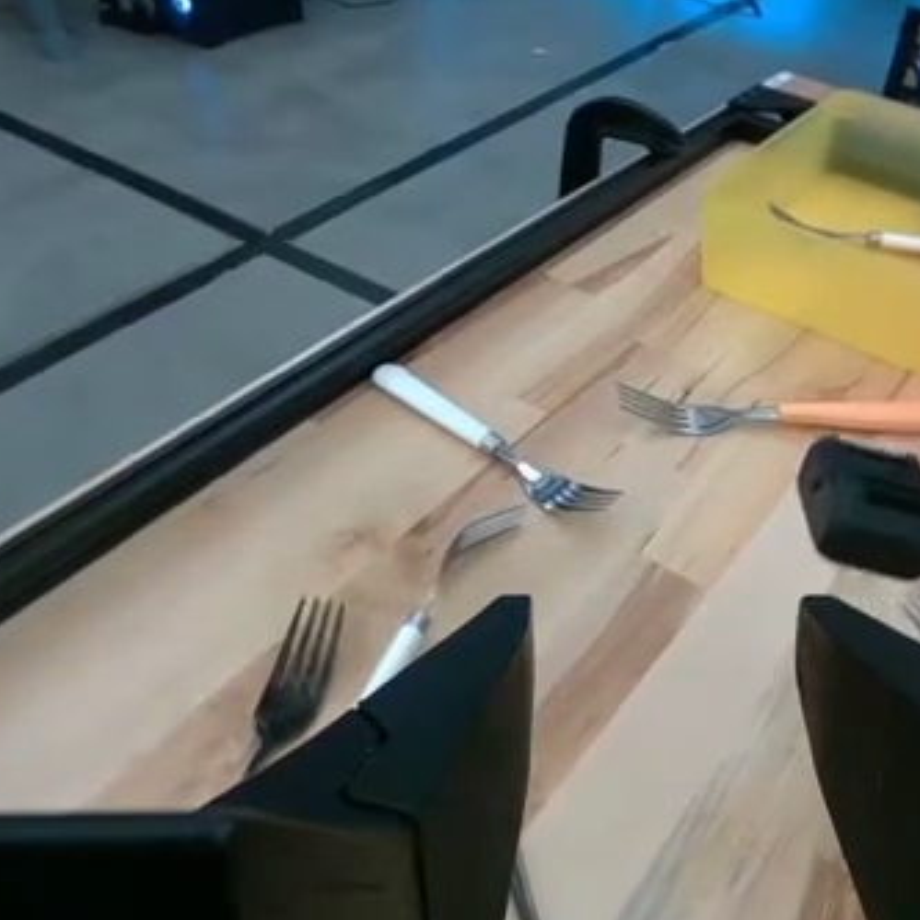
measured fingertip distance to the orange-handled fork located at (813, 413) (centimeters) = 40.6
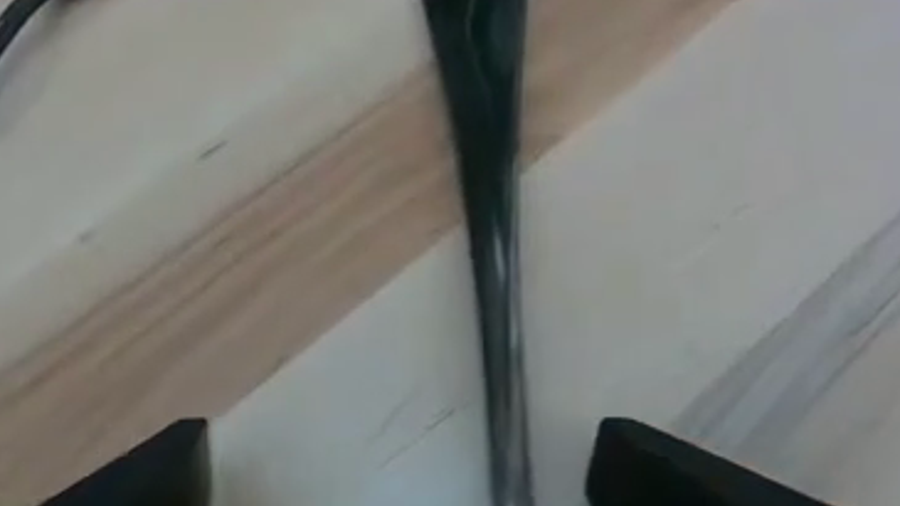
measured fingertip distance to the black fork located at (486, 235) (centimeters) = 3.2
